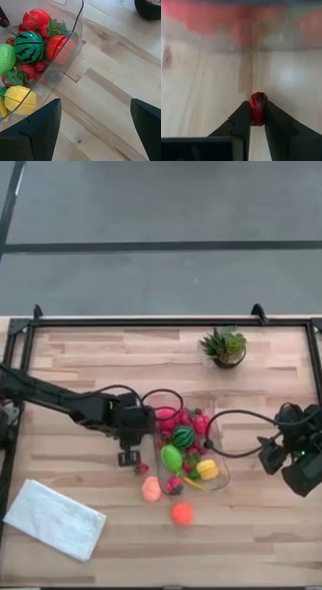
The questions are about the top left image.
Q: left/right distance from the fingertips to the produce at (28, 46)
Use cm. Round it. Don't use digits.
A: left by twelve centimetres
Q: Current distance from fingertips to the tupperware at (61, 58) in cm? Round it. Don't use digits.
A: sixteen centimetres
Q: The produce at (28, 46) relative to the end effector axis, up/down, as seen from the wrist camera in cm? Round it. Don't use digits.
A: up by two centimetres
